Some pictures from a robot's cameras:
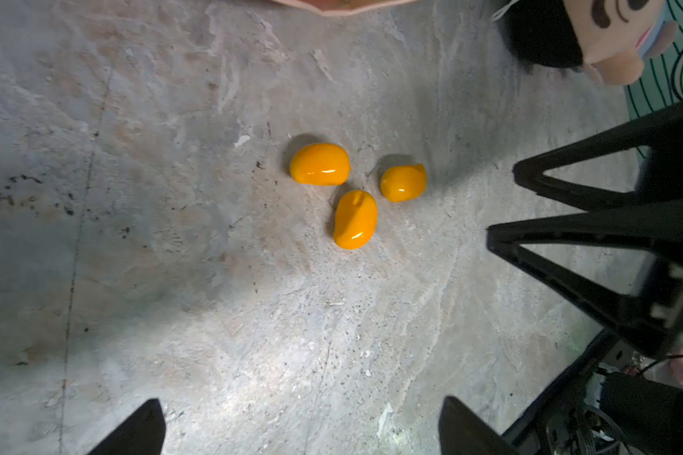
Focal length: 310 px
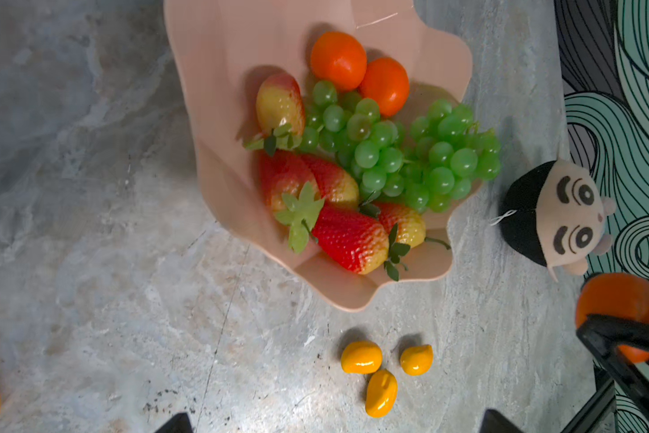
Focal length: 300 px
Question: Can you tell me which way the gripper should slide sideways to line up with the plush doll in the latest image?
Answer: Right.

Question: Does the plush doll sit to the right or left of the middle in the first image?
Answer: Right.

